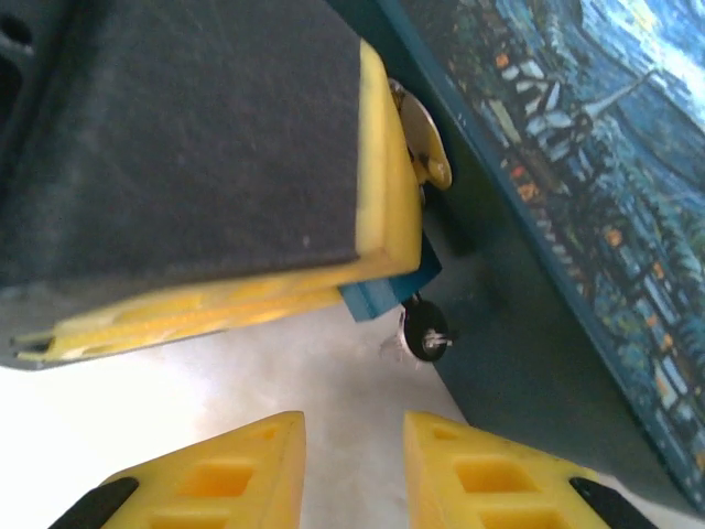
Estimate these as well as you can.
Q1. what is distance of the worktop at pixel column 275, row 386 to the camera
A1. About 13.0 centimetres

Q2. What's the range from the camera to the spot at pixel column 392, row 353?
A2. About 14.0 centimetres

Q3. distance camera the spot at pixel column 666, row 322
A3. About 7.1 centimetres

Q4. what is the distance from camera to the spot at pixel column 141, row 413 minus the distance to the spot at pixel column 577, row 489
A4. About 6.0 centimetres

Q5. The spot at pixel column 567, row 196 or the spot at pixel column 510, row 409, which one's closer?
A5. The spot at pixel column 567, row 196

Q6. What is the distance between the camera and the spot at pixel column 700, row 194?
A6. About 7.9 centimetres

